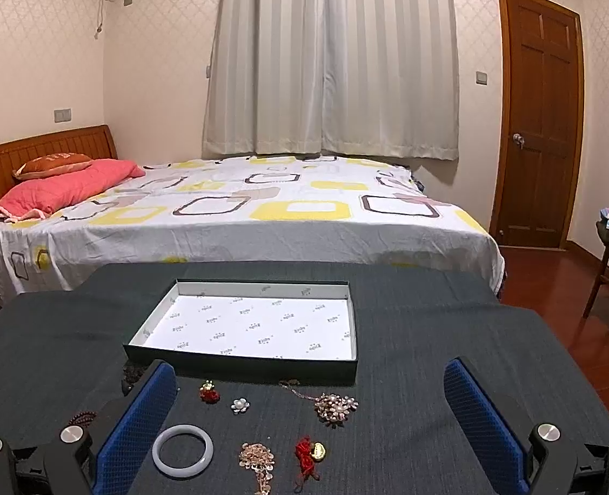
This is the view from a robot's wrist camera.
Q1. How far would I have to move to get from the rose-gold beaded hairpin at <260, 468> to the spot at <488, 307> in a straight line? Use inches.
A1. 18.6 in

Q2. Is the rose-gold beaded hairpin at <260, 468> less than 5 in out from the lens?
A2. no

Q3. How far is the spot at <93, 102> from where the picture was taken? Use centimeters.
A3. 195.2 cm

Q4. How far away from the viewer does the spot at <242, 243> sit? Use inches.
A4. 31.8 in

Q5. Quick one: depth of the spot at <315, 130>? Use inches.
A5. 79.1 in

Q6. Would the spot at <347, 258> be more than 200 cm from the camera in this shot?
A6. no

